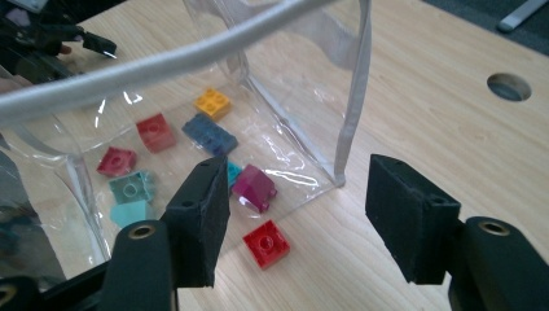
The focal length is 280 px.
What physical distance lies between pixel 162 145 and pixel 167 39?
0.20m

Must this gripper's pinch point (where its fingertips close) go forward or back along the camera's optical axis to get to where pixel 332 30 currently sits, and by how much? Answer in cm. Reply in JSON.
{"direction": "forward", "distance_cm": 6.3}

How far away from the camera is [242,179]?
0.888 feet

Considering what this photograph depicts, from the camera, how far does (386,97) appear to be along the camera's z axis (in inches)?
13.93

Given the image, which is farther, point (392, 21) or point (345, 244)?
point (392, 21)

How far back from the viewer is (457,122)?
0.33m

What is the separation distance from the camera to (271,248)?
249 mm

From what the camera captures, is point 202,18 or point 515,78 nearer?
point 202,18

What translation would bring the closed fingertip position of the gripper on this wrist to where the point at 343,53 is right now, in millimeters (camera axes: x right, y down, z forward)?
(34, -69, 61)

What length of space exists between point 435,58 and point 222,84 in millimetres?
295

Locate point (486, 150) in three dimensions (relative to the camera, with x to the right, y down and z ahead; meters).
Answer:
(0.235, -0.005, 0.309)

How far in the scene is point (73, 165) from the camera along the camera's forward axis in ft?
1.07

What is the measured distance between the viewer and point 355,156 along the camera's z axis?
0.31 meters

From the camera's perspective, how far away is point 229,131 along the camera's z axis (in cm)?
34.0

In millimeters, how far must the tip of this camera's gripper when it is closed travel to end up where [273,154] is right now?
208

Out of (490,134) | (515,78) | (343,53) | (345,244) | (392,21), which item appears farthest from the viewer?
(392,21)

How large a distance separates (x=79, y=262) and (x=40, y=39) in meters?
0.26

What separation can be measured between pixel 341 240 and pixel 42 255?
0.960ft

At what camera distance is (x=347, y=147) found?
0.23 m

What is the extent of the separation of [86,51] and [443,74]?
0.52 meters

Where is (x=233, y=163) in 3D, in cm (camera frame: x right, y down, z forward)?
(-4.5, 0.9, 31.6)

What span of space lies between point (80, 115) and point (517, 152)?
20.64 inches

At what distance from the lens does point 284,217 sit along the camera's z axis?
0.28 meters

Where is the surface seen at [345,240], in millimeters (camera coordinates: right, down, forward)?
(68, 81, 268)

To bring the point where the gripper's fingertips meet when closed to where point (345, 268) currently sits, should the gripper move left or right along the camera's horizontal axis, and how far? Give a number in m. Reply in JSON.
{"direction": "right", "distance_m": 0.056}

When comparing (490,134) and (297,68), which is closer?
(490,134)

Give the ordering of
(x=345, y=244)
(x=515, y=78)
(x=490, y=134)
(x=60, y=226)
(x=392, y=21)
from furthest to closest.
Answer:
(x=392, y=21)
(x=515, y=78)
(x=490, y=134)
(x=60, y=226)
(x=345, y=244)
